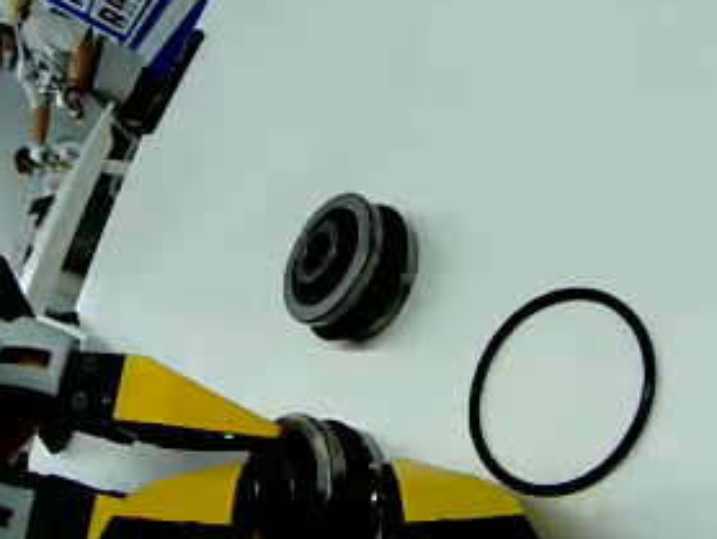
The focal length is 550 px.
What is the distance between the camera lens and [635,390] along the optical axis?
0.092 meters

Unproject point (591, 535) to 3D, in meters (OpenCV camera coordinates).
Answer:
(0.043, 0.050, 0.086)

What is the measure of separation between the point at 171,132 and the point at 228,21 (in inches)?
5.83

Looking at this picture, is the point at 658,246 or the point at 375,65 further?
the point at 375,65

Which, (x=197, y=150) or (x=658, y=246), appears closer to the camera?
(x=658, y=246)

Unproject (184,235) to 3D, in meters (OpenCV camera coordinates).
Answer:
(-0.113, -0.021, 0.343)

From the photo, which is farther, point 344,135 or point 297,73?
point 297,73

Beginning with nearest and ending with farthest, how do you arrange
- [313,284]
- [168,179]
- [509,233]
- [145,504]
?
[145,504] < [509,233] < [313,284] < [168,179]

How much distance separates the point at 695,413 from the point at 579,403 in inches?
0.99

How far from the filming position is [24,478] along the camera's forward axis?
0.434 ft

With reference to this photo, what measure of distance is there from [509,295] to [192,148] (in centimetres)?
36.4

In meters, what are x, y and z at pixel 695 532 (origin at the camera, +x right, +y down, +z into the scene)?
(0.057, 0.046, 0.071)

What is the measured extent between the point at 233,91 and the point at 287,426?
1.071ft

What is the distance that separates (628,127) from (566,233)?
0.096 feet

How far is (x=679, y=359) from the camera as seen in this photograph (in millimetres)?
87

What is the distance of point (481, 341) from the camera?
0.127m

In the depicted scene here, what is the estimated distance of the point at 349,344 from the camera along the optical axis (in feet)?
0.545

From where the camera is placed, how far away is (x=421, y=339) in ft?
0.469

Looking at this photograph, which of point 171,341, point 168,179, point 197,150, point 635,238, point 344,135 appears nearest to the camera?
point 635,238

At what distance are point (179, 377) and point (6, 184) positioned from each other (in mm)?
4774

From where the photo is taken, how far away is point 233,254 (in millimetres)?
266

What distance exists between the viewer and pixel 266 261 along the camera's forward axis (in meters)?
0.231

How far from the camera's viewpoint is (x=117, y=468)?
0.282 metres
